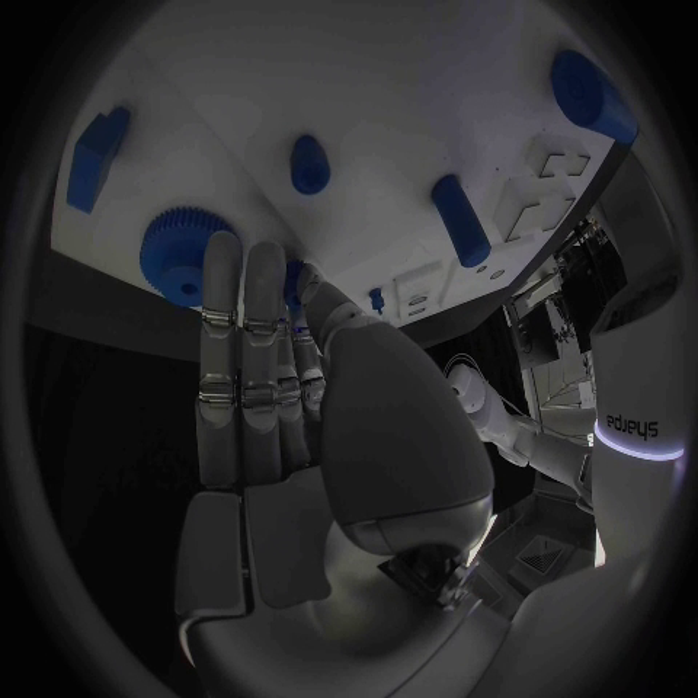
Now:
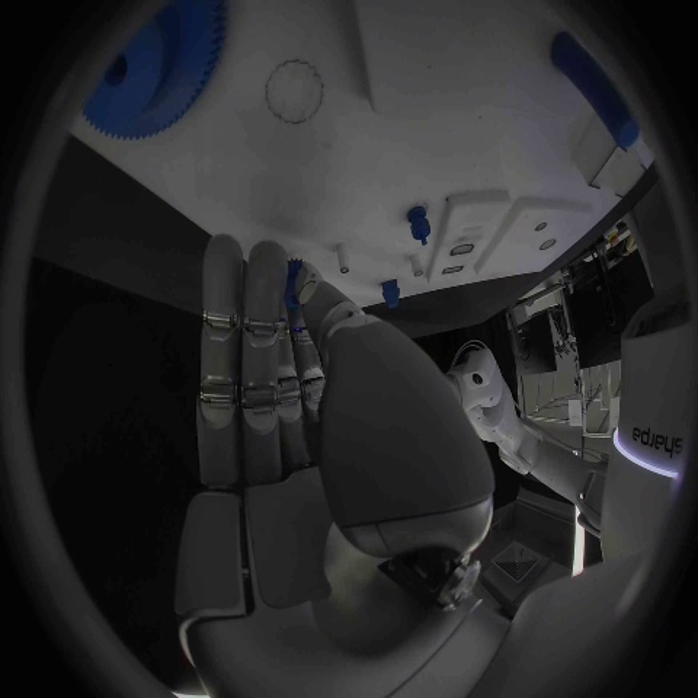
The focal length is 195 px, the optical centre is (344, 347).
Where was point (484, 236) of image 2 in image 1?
[433, 289]
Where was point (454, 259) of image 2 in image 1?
[414, 306]
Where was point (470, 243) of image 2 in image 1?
[422, 296]
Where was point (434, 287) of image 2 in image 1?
[406, 322]
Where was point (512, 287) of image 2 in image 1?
[486, 302]
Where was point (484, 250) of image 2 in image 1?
[440, 293]
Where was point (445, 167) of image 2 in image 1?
[385, 268]
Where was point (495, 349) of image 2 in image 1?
[496, 348]
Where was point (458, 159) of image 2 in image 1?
[393, 261]
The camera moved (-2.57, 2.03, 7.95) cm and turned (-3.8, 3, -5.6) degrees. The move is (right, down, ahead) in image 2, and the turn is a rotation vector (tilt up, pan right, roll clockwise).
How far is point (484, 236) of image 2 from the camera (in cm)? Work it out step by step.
In image 1: (433, 289)
Lens distortion: too large to triangulate
Depth ≈ 13.8 cm
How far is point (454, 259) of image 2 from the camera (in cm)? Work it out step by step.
In image 1: (414, 306)
Lens distortion: too large to triangulate
Depth ≈ 17.2 cm
